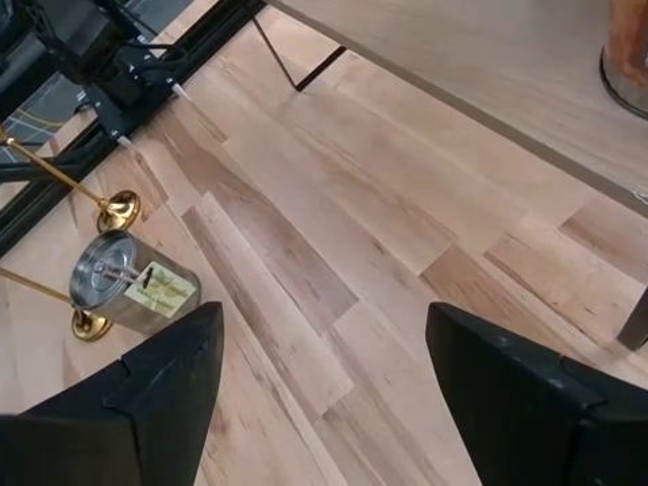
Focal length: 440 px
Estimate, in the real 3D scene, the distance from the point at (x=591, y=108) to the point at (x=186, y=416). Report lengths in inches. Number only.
8
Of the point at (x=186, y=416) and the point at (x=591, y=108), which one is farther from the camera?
point at (x=591, y=108)
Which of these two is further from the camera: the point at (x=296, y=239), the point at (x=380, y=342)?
point at (x=296, y=239)
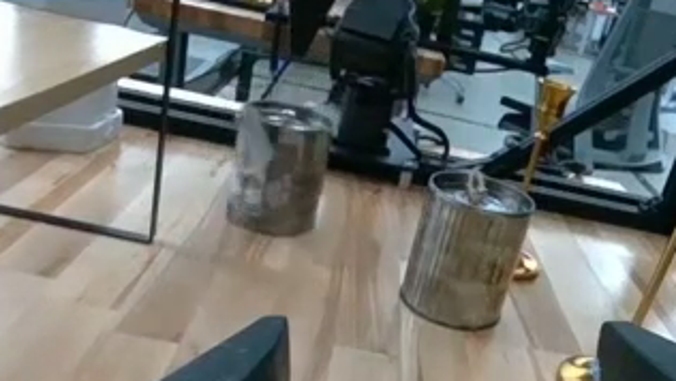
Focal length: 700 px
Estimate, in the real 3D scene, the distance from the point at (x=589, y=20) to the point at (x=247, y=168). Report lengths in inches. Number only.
121
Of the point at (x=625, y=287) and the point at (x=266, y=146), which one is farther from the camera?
point at (x=625, y=287)
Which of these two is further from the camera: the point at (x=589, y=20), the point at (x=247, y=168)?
point at (x=589, y=20)
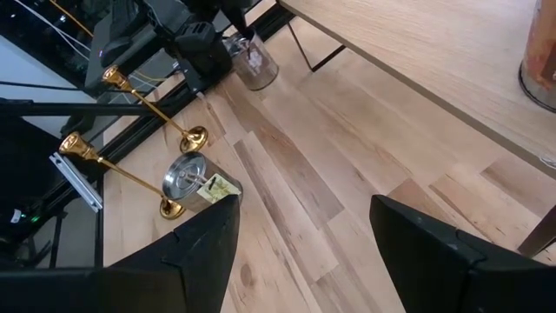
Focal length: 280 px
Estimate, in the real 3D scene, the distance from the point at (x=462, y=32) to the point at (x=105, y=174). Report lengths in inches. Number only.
29
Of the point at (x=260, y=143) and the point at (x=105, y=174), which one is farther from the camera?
point at (x=105, y=174)
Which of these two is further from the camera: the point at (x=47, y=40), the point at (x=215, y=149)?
point at (x=47, y=40)
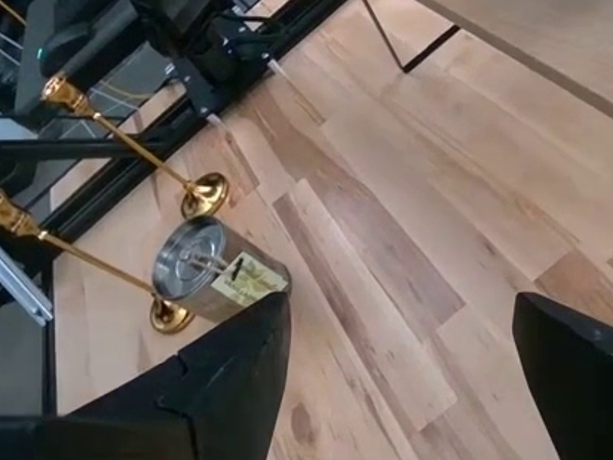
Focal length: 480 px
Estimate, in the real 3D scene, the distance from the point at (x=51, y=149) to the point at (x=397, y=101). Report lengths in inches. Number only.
17
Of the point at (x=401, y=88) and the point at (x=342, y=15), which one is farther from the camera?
point at (x=342, y=15)
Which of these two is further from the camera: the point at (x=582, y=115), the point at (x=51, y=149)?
point at (x=51, y=149)
